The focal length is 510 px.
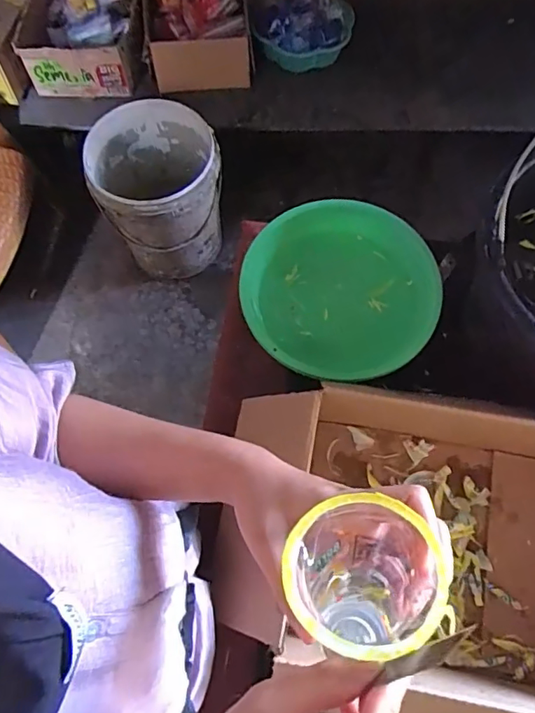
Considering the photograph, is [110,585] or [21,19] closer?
[110,585]

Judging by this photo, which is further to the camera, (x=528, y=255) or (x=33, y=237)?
(x=33, y=237)

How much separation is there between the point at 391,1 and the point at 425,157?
1.254 feet

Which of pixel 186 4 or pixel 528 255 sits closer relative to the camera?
pixel 528 255

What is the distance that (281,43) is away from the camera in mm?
1288

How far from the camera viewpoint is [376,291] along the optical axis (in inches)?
25.39

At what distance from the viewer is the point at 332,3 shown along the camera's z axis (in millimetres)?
1208

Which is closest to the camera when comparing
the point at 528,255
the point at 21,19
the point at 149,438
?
the point at 149,438

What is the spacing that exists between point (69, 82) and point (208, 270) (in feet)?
1.857

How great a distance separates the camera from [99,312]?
1.426 metres

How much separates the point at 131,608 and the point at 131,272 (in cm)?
126.8

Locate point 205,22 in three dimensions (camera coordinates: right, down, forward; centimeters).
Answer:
(-15.8, -85.0, 130.6)

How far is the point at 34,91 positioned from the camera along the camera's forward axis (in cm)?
127.7

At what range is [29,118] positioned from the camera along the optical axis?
4.297ft

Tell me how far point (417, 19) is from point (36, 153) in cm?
101.4

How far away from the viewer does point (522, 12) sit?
1188 mm

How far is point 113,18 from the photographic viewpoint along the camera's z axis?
1.263 metres

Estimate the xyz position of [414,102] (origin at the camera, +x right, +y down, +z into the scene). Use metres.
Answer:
(0.385, -0.664, 1.341)

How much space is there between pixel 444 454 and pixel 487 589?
14.8 cm

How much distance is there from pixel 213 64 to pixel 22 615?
4.442 ft

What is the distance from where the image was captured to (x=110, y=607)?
0.257 m

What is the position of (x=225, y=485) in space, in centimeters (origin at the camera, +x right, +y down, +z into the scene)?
(-2.7, 8.2, 32.5)

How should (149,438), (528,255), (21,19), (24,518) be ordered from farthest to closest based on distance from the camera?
1. (21,19)
2. (528,255)
3. (149,438)
4. (24,518)
